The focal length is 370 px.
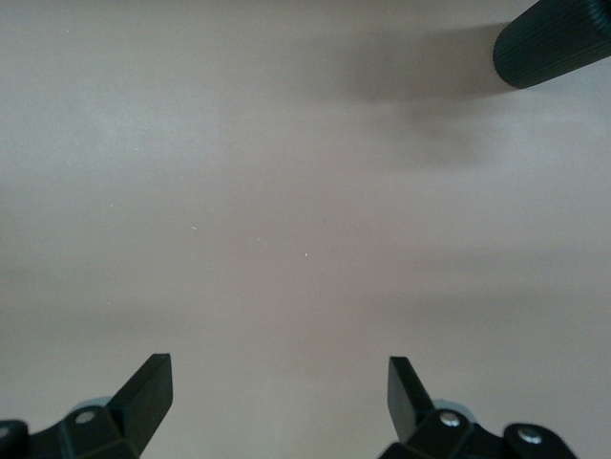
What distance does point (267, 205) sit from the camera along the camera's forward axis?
1.850 ft

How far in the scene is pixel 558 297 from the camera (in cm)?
58.6

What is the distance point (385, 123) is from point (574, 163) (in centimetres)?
29.4

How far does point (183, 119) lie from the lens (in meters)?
0.543

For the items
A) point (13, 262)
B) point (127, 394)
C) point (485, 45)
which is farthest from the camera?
point (13, 262)

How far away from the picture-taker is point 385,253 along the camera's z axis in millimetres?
576

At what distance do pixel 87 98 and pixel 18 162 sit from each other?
14.6 centimetres

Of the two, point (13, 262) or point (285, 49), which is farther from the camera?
point (13, 262)

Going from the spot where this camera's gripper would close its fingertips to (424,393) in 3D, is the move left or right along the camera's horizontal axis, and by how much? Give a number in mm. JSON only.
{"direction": "right", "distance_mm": 48}

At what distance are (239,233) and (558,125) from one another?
0.504m

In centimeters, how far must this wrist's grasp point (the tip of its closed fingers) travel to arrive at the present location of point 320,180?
41.7

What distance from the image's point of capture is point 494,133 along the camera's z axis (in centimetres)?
54.5

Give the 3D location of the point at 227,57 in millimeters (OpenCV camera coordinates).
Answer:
(-116, -249, 529)

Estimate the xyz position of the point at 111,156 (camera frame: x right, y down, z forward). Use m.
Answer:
(-0.296, -0.112, 0.553)

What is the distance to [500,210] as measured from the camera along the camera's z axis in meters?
0.564

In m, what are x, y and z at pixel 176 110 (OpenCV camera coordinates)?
(-0.194, -0.177, 0.541)

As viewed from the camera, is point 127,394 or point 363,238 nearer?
point 127,394

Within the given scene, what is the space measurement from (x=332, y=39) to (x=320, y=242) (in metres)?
0.295

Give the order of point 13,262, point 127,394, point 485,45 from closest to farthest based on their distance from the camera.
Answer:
1. point 127,394
2. point 485,45
3. point 13,262

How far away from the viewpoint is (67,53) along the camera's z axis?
0.529 metres

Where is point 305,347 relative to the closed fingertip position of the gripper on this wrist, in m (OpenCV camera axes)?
(0.006, 0.130, 0.438)

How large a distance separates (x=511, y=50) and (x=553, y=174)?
199 millimetres

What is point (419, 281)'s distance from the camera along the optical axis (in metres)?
0.583

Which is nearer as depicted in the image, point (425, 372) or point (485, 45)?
point (485, 45)

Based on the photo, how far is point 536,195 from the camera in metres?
0.559

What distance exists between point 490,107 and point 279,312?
44.5cm

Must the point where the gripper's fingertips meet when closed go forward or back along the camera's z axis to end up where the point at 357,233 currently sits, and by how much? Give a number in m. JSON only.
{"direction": "forward", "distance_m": 0.407}
